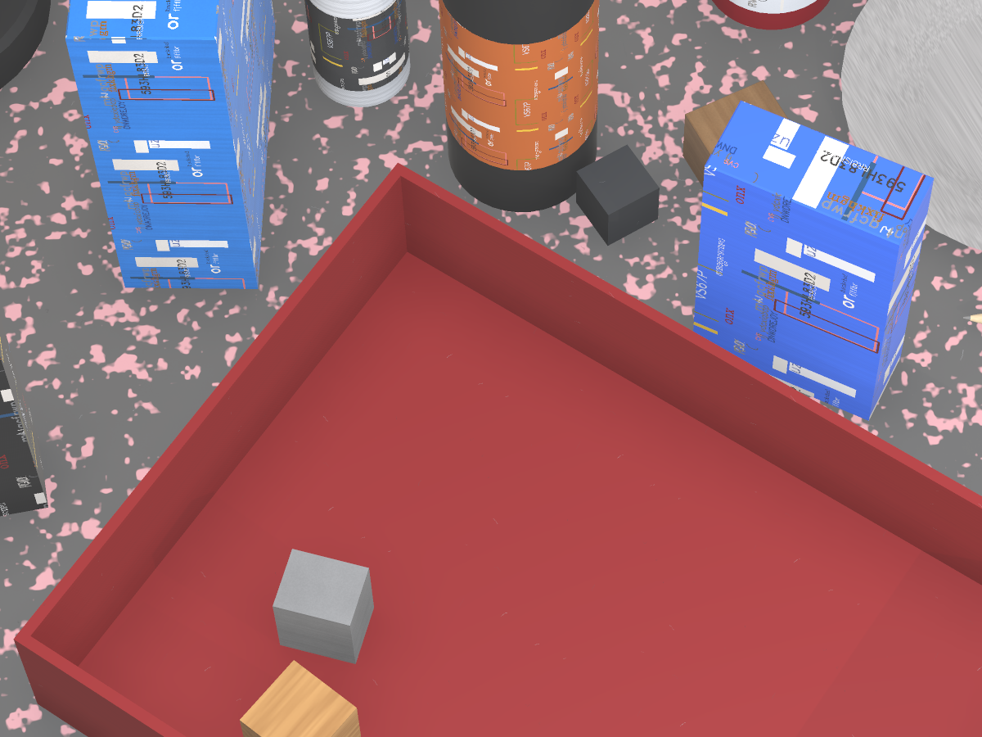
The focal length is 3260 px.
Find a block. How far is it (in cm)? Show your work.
Pixel: (617, 195)
Edge pixels: (598, 160), (636, 230)
Size in the image = sqrt((636 - 598)^2 + (230 - 160)^2) = 80 px
Physical size ≈ 4.1 cm
Distance from the camera = focal length * physical size / size in the image = 3260 * 4.1 / 80 = 167.1 cm
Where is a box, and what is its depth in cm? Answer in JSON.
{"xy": [178, 133], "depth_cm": 150.1}
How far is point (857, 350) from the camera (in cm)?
153.3
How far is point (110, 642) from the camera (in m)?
1.535
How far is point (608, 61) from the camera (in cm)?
168.8
